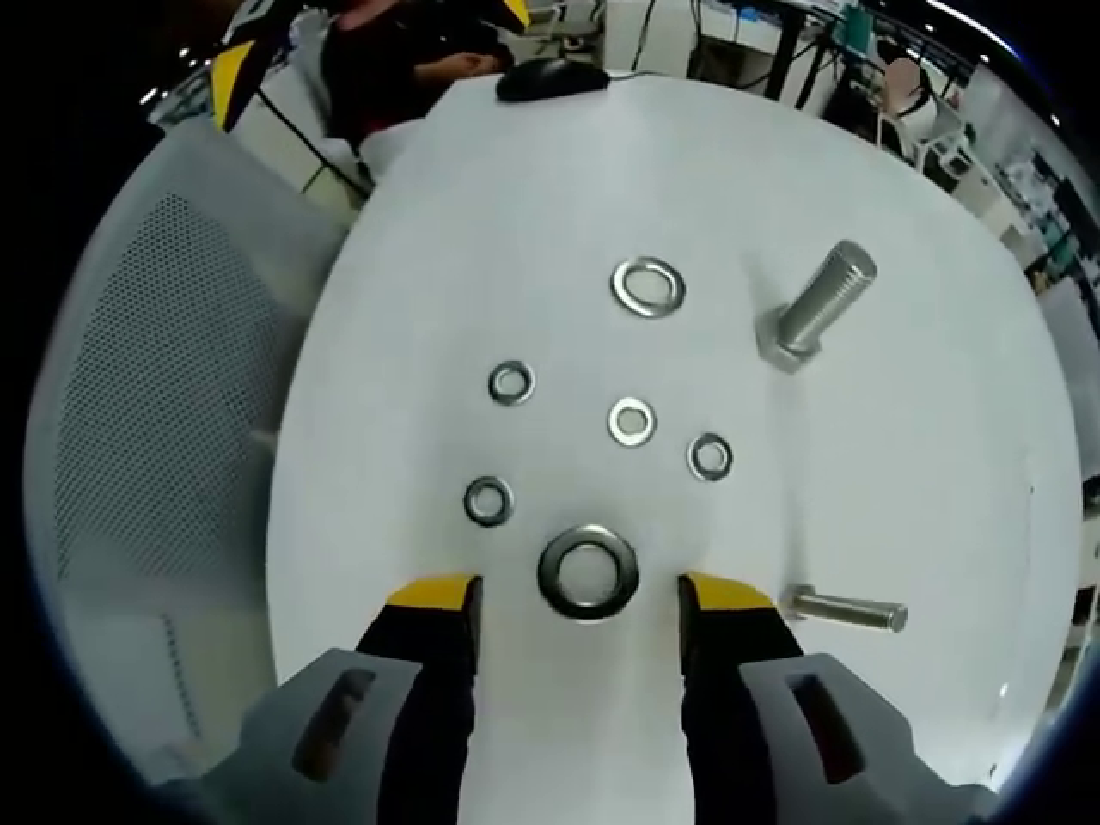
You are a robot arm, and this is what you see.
In this image, is the small washer near (490, 519) narrower than 2 in? Yes.
Depth of the large bolt near (788, 330) from the viewer? 5.1 in.
How far back from the lens is the small washer near (490, 519)? 5.1 in.
